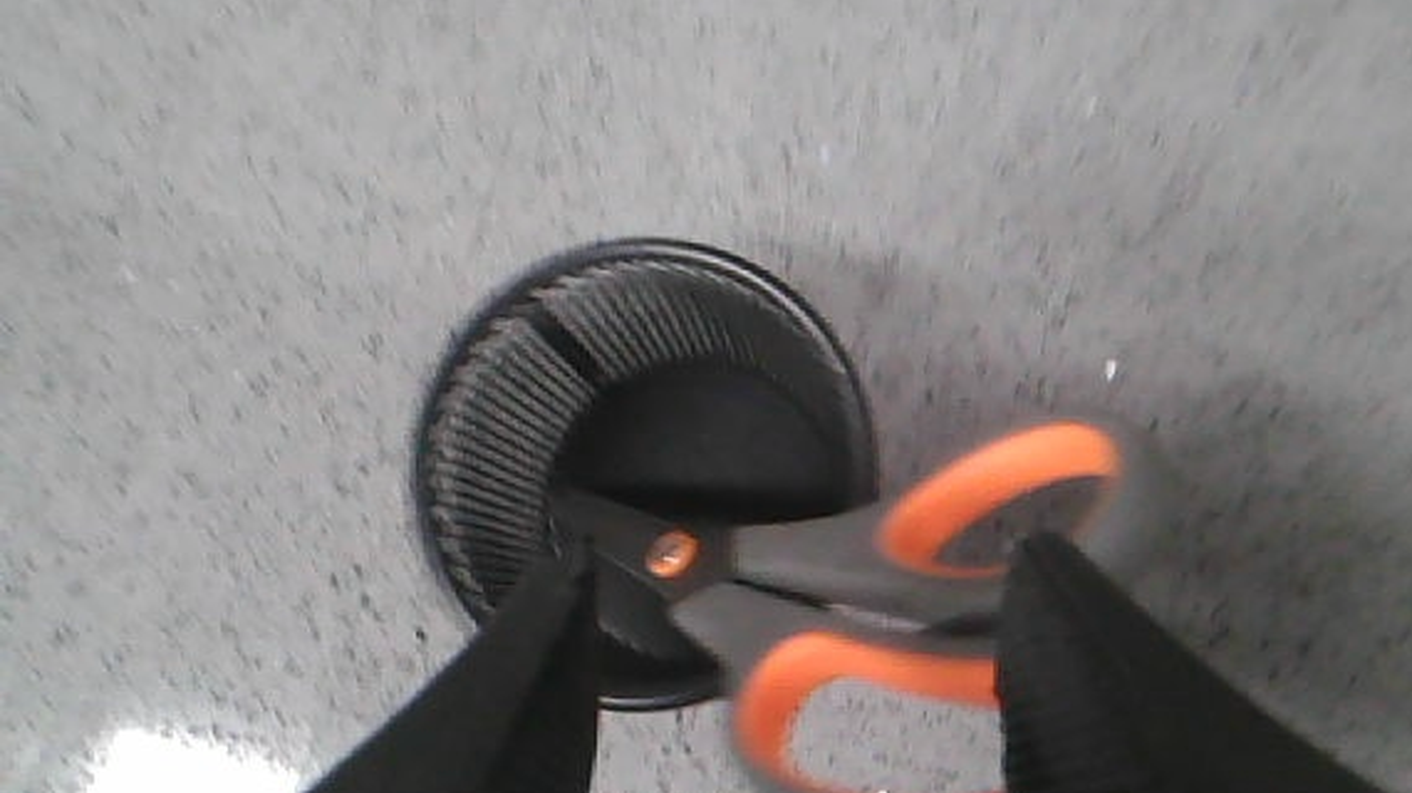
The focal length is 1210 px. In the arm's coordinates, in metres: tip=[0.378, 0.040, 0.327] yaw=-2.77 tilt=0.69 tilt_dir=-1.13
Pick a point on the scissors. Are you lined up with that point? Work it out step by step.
Scissors: at (806, 605)
Going straight down, the gripper lands at: (835, 669)
Error right in the picture ≈ -0.005 m
Error up in the picture ≈ 0.010 m
Picture right, in the arm's axes = (cos(yaw), sin(yaw)) = (cos(-2.77), sin(-2.77)) = (-0.932, -0.363)
Picture up, in the arm's axes = (-sin(yaw), cos(yaw)) = (0.363, -0.932)
Move = error right × picture right + error up × picture up = -0.005 × (-0.932, -0.363) + 0.010 × (0.363, -0.932) = (0.008, -0.008) m
New position = tip + move = (0.378, 0.040) + (0.008, -0.008) = (0.386, 0.032) m
Length of the move = √(0.008² + (-0.008)²) = 0.011 m
Lined up (within 0.02 m)? 0.011 < 0.02, so yes
